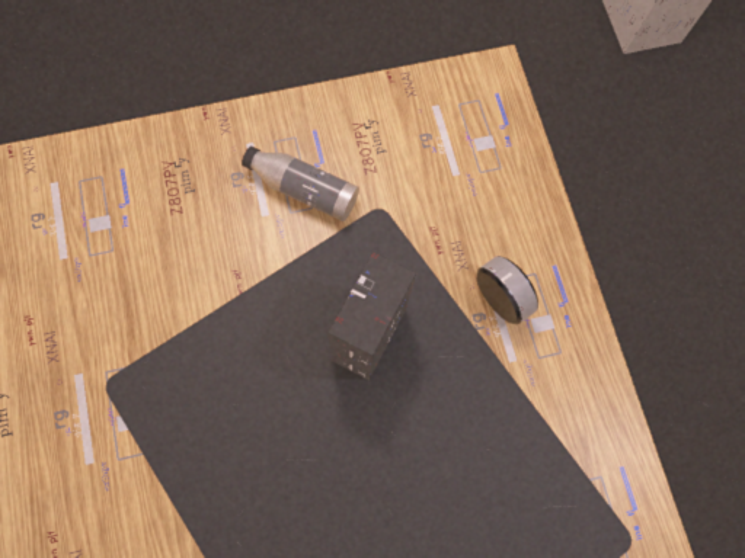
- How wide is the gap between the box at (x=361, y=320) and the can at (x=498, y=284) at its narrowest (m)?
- 0.094 meters
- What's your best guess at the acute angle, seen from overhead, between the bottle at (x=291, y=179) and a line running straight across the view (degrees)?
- 26 deg
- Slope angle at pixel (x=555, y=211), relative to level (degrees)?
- 0 deg
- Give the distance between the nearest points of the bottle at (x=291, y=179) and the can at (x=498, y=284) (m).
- 0.184 meters
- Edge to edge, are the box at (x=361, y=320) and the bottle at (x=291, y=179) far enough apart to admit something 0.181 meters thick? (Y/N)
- N
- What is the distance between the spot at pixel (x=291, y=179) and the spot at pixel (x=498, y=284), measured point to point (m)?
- 0.296 meters
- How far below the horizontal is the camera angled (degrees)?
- 73 deg
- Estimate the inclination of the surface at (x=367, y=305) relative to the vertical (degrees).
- 90 deg
